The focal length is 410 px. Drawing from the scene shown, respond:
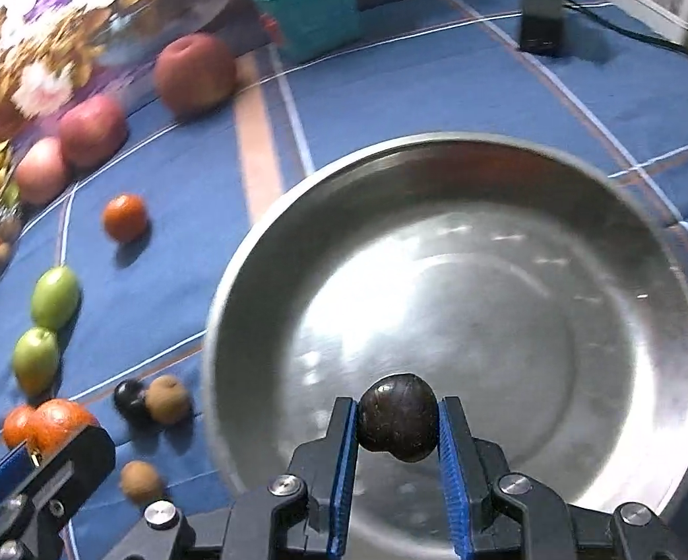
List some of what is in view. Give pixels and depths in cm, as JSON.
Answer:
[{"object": "steel bowl", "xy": [646, 261], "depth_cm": 15.5}, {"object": "small dark fruit", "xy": [398, 424], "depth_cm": 10.6}]

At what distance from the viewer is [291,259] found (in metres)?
0.211

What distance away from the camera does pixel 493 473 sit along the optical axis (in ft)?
0.261

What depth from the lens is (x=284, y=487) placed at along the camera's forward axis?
0.251ft

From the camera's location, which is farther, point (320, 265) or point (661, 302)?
point (320, 265)

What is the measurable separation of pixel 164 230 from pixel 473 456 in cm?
25.7

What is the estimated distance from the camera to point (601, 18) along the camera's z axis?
28.4cm

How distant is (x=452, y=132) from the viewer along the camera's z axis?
0.204 meters

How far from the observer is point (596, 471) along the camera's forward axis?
13.7 centimetres

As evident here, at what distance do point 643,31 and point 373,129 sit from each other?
32.5 centimetres

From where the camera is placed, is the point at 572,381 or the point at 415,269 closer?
the point at 572,381

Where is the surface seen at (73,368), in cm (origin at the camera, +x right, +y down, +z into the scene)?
(-19.7, 5.8, 23.9)

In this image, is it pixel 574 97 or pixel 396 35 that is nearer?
pixel 574 97

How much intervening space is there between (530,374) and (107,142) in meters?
0.402

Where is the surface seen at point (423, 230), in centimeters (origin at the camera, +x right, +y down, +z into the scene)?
(4.3, -2.7, 21.7)

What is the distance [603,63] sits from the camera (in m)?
0.256

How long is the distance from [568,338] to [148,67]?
0.448 meters

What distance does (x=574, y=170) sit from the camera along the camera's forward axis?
17.7 cm
